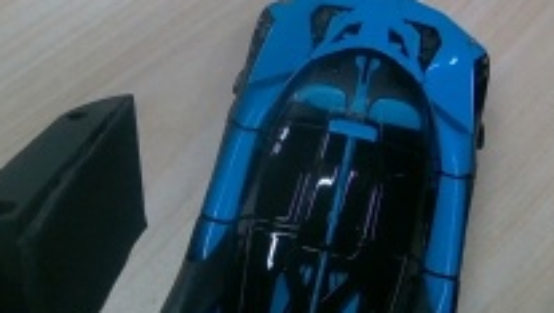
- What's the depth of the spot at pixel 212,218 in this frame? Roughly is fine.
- Approximately 136 mm.
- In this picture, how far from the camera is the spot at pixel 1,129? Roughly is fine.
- Approximately 179 mm.
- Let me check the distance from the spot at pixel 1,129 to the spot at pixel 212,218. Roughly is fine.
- Approximately 85 mm.
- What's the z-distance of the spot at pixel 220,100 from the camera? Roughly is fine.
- Approximately 181 mm.
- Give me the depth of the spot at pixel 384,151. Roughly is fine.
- Approximately 138 mm.
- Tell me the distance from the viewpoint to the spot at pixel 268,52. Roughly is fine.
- Approximately 155 mm.
